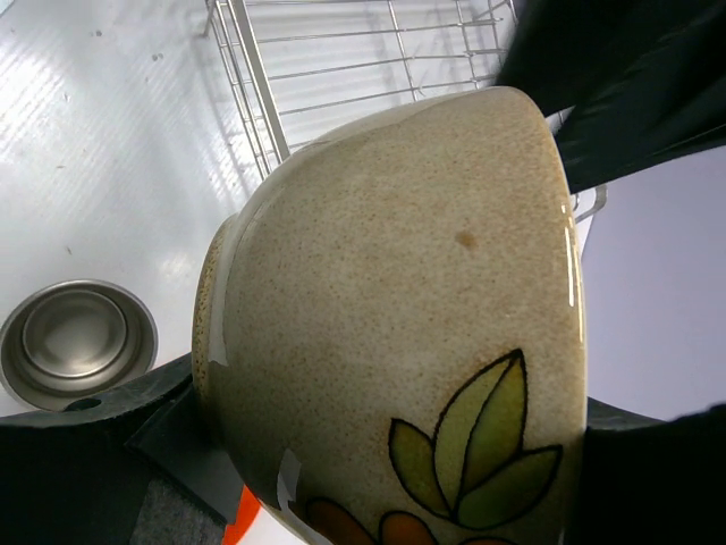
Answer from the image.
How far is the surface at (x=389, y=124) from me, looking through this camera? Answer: 81mm
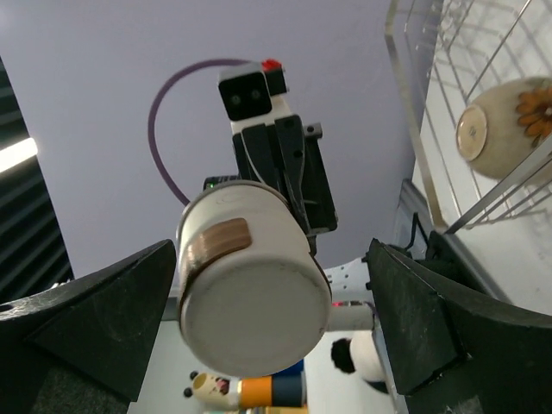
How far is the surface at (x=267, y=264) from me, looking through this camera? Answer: 134mm
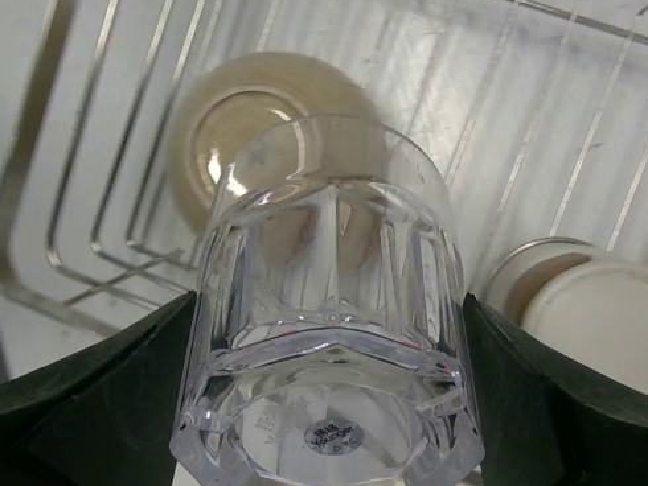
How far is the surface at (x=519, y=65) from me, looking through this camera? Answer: 287mm
